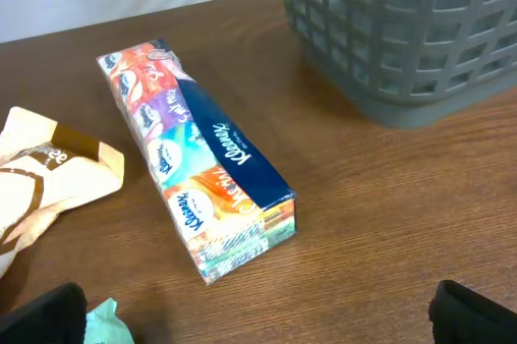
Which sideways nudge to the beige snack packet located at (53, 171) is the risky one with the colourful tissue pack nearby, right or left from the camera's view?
right
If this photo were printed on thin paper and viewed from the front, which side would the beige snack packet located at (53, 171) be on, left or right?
left
